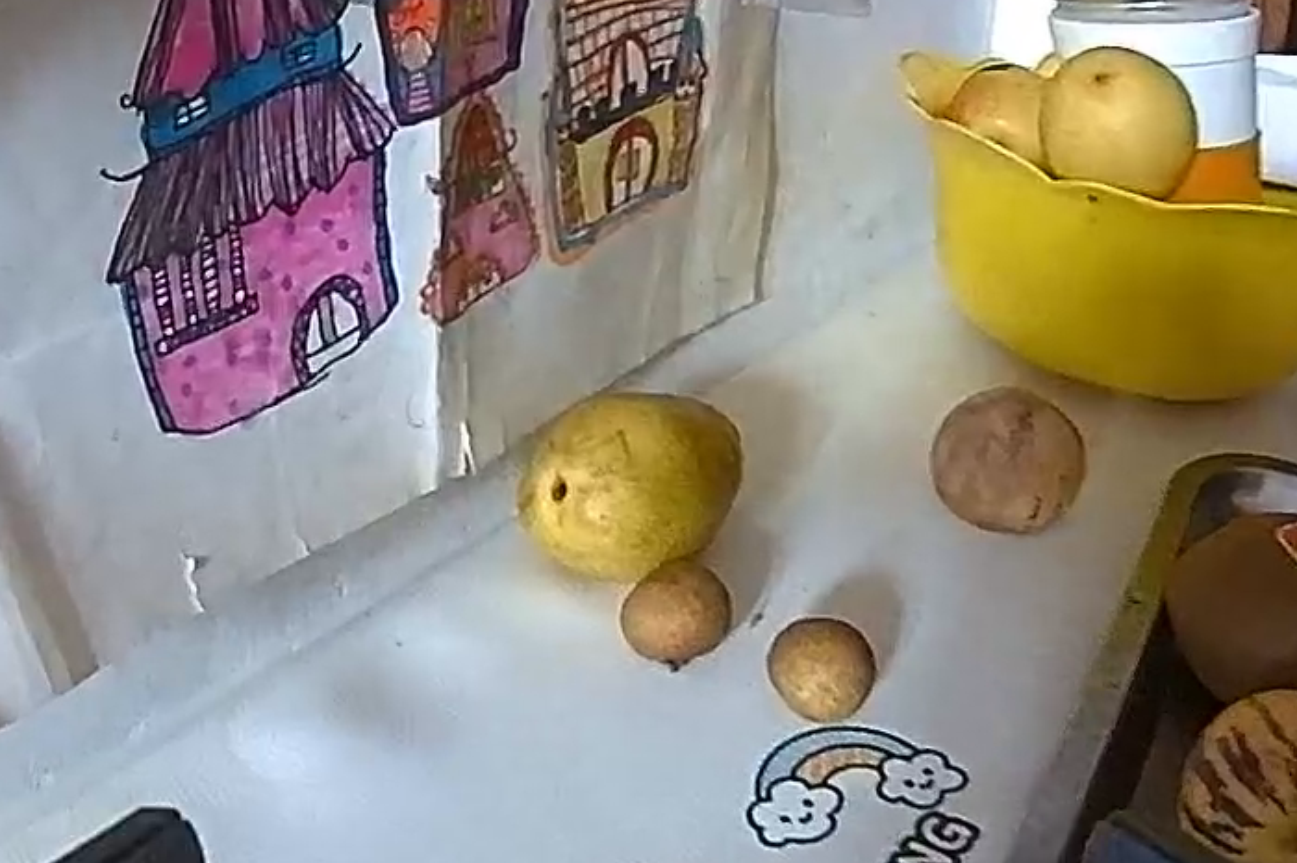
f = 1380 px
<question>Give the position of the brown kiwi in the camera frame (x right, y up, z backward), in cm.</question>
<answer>16.4, -2.9, -33.8</answer>
